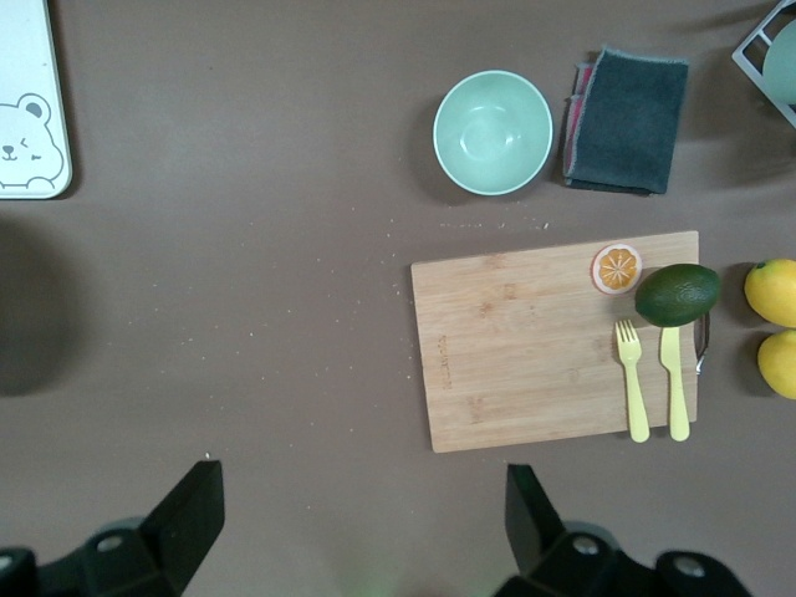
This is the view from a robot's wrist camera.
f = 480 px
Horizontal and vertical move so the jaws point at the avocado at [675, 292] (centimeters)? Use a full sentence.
The sideways and vertical offset from the gripper's axis to the avocado at [675, 292] is 29.9 cm right and 2.9 cm up.
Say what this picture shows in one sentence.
It shows a robot gripper's view down onto a table set with food, kitchen items and a cloth.
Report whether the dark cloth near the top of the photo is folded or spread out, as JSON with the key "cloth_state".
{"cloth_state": "folded"}
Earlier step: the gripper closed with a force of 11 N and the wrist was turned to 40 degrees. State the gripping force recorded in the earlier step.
The gripping force recorded was 11 N.
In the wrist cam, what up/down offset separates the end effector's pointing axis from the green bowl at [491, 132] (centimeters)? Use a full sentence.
To line the gripper up with the green bowl at [491, 132] in its own frame, it must move 19.8 cm up.
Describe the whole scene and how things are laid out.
A grey-brown tabletop scattered with small pale crumbs holds a cutting board with a citrus slice, an avocado and yellow cutlery on it. A mint bowl and a dark cloth sit above the board, with two yellow fruits to its right and a white item with a bear drawing in the top left corner. Two black gripper parts reach in from the bottom edge.
